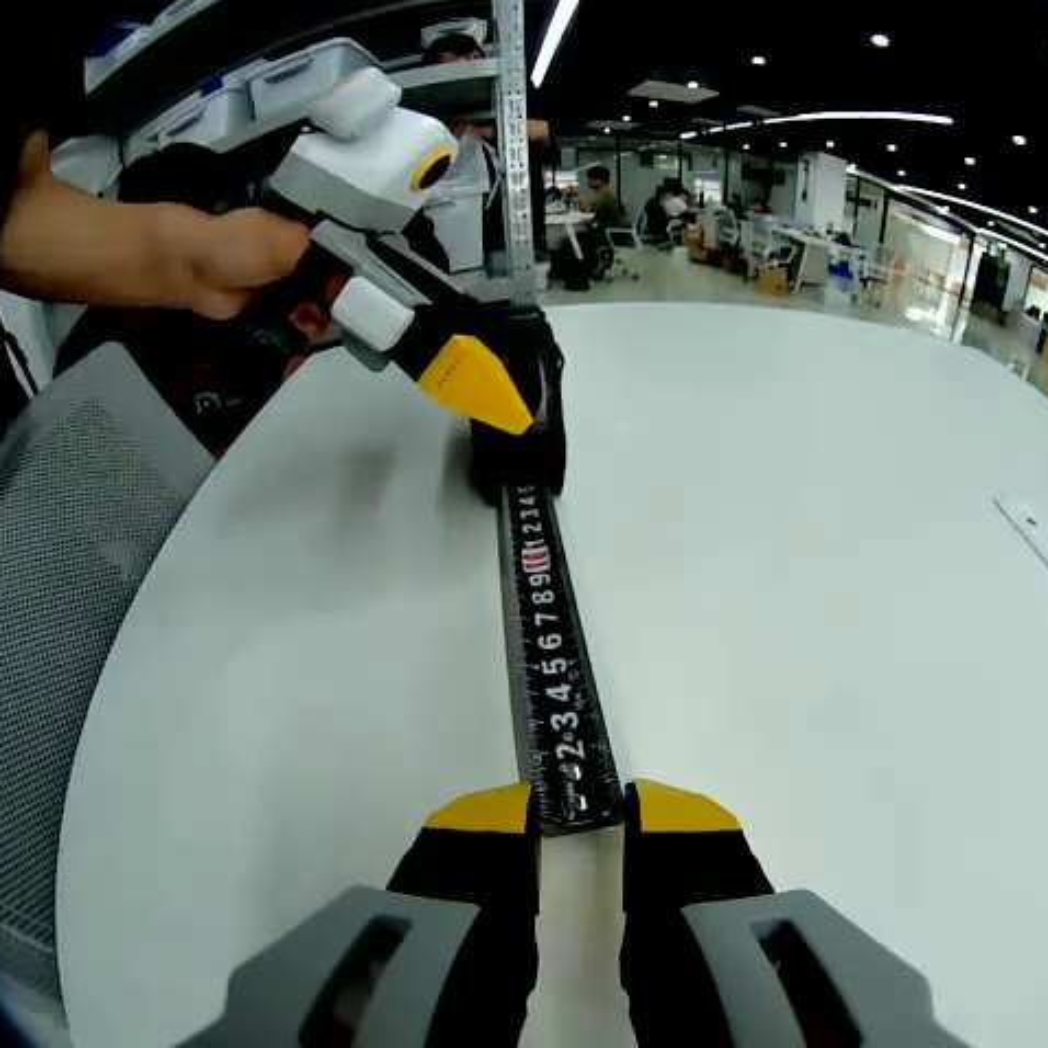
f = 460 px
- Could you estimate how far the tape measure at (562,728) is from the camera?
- 13 cm
